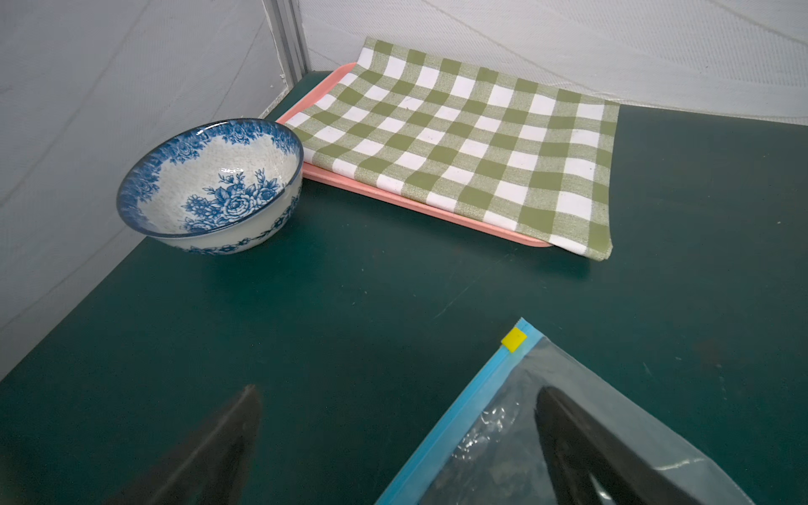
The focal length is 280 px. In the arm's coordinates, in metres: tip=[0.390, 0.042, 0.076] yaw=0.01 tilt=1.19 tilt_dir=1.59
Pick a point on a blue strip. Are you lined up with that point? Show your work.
Blue strip: at (413, 479)
Where the gripper would land if lowered straight down: (402, 440)
Offset right in the image: about 0.006 m
Offset up in the image: about -0.015 m
Image right, in the arm's axes = (cos(yaw), sin(yaw)) = (cos(0.01), sin(0.01)) = (1.000, 0.010)
Image up, in the arm's axes = (-sin(yaw), cos(yaw)) = (-0.010, 1.000)
Move = offset right * image right + offset up * image up = 0.006 * (1.000, 0.010) + (-0.015) * (-0.010, 1.000) = (0.006, -0.015) m
Target = tip + move = (0.390, 0.042) + (0.006, -0.015) = (0.396, 0.027) m
Length of the move = sqrt(0.006^2 + (-0.015)^2) = 0.016 m
Lined up (within 0.02 m)? 0.016 < 0.02, so yes
